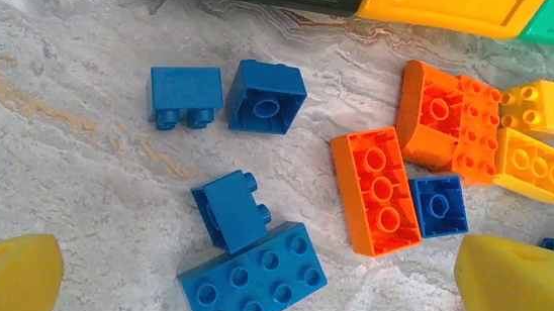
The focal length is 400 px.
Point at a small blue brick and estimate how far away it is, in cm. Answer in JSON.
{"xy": [229, 209], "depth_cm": 17.2}
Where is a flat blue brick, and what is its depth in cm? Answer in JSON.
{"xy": [250, 285], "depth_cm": 18.0}
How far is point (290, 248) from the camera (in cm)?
18.6
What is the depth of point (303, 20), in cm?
24.3
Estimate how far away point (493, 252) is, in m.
0.08
